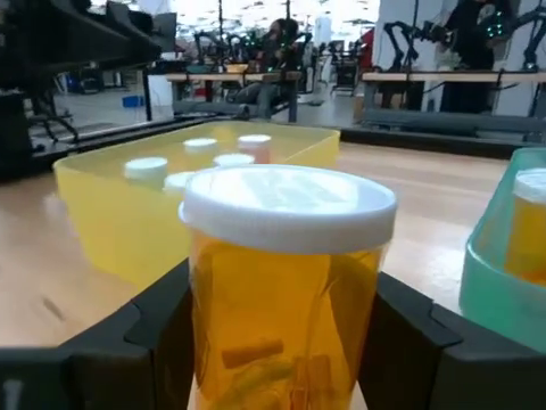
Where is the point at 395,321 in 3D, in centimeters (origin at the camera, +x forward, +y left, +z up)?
(7.2, -2.3, -2.2)

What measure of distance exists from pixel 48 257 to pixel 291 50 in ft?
11.405

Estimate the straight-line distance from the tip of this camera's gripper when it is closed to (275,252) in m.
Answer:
0.046

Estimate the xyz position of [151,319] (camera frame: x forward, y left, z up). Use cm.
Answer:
(6.3, 2.1, -2.0)

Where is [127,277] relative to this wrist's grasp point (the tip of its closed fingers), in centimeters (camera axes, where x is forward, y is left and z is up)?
(11.2, 9.1, -2.6)

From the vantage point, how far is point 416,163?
484 mm

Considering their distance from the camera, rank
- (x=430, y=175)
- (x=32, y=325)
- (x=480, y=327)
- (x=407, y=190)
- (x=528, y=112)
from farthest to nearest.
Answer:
1. (x=528, y=112)
2. (x=430, y=175)
3. (x=407, y=190)
4. (x=32, y=325)
5. (x=480, y=327)

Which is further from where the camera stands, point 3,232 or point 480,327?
point 3,232

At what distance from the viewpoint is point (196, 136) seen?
0.324 meters

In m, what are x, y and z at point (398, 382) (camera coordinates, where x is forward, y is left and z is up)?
(0.071, -0.024, -0.034)

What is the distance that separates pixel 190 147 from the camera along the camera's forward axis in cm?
28.3

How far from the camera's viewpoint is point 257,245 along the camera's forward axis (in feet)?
0.213

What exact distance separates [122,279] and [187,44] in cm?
392.0

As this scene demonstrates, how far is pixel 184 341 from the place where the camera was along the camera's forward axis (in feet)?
0.246

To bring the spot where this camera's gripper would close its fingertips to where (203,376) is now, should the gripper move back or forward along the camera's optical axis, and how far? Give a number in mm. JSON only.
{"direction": "back", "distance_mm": 30}

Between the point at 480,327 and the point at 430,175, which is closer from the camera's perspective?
the point at 480,327

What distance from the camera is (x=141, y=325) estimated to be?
61 mm

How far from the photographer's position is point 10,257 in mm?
244

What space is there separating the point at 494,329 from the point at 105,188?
18.5 centimetres

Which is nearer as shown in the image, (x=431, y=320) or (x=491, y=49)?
(x=431, y=320)

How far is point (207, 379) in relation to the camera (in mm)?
79

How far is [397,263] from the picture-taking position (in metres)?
0.251

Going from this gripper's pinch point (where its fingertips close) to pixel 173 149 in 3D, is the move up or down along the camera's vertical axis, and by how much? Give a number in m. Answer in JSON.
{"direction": "up", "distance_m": 0.065}

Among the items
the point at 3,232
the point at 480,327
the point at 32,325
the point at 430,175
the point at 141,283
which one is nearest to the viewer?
the point at 480,327

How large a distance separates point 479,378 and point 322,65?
427.8cm

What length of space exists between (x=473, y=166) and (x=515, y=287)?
413mm
